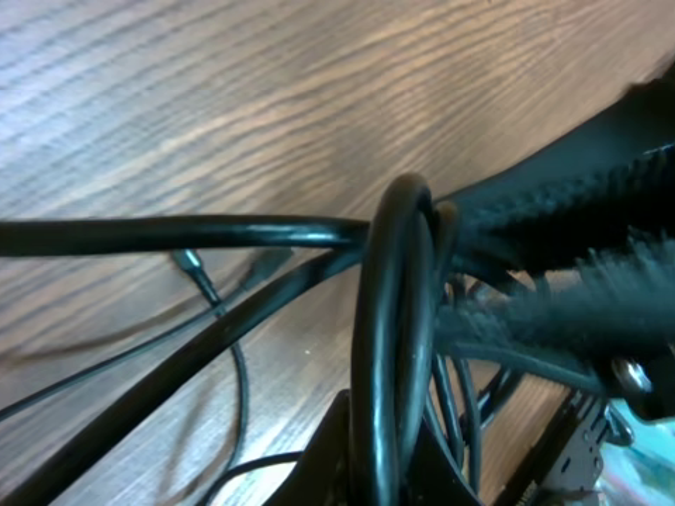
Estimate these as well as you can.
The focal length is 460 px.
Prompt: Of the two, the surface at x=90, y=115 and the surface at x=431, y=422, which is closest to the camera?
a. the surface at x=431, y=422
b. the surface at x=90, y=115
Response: a

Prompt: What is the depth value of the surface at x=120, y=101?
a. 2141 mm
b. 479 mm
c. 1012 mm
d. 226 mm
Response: d

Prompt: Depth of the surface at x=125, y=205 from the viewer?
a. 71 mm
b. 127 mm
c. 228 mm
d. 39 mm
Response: c

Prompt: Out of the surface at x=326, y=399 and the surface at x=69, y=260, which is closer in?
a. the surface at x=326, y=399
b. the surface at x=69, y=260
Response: b

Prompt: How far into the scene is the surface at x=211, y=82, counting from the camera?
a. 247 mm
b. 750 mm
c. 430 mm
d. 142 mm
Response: a

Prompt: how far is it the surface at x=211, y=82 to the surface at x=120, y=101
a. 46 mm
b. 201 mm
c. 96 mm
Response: a

